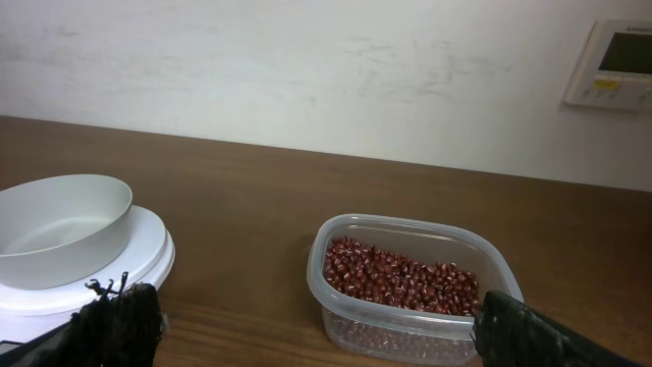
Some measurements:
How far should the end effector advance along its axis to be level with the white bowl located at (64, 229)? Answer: 19.6 cm.
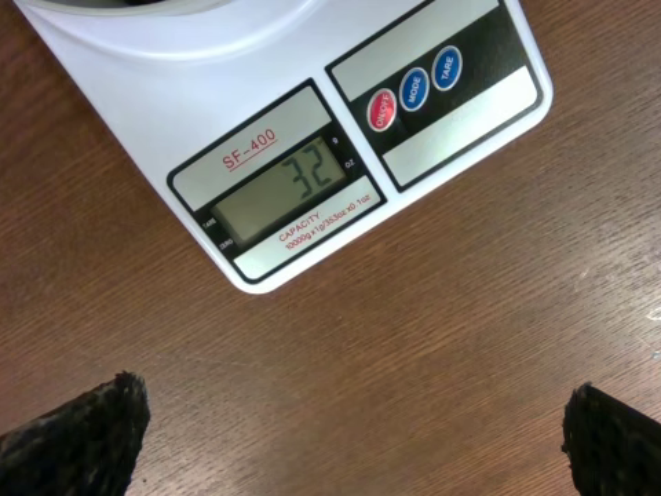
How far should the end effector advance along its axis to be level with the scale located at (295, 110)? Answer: 10.2 cm.
